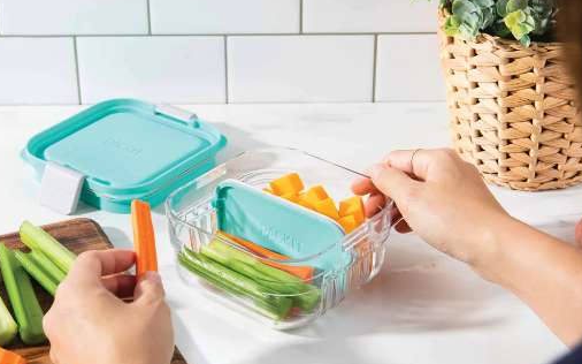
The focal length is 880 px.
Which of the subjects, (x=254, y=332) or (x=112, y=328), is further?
(x=254, y=332)

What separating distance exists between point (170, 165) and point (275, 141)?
0.62ft

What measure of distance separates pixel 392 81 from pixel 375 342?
56 cm

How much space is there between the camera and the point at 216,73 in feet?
4.07

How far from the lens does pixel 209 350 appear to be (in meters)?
0.77

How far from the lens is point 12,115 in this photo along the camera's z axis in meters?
1.22

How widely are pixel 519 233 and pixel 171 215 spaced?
32 cm

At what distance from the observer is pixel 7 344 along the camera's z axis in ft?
2.46

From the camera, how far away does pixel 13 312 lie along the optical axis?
79 centimetres

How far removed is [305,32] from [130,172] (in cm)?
35

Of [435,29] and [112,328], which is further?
[435,29]

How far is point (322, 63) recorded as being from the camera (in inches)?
49.0

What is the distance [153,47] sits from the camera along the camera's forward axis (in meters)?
1.22

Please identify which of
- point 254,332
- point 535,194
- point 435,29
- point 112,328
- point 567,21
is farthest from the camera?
point 435,29

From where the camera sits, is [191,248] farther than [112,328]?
Yes

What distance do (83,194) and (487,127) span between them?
46 cm

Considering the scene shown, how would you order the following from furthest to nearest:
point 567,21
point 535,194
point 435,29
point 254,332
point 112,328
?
point 435,29, point 535,194, point 254,332, point 112,328, point 567,21

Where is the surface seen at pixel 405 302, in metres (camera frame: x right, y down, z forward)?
(0.11, 0.11, 0.84)

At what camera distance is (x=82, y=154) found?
3.45 feet

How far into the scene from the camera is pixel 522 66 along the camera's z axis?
3.04 feet

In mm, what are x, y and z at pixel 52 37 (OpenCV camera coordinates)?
(-328, -199, 1208)

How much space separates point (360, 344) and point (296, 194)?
0.18m

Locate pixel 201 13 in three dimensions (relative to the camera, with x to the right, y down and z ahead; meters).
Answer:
(-0.12, -0.23, 1.20)
